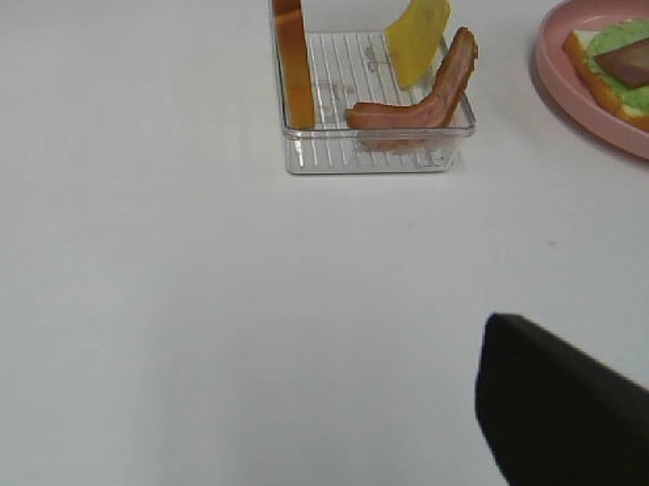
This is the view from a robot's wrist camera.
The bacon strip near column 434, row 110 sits 493mm from the camera.
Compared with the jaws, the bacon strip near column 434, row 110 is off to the right.
